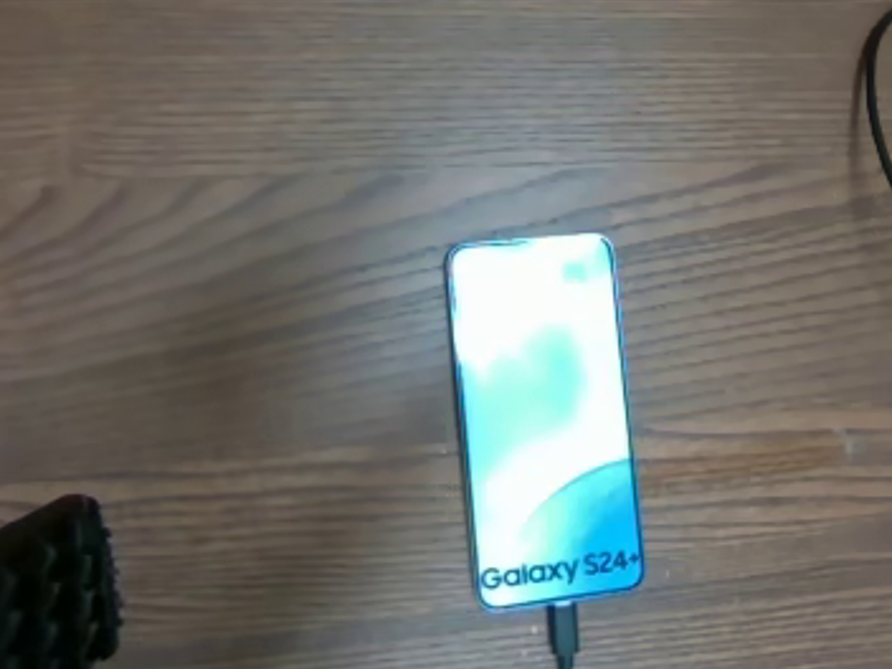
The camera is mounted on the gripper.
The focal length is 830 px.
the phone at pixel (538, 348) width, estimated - 0.08 meters
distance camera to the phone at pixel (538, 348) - 0.36 meters
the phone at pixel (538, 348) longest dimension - 0.16 meters
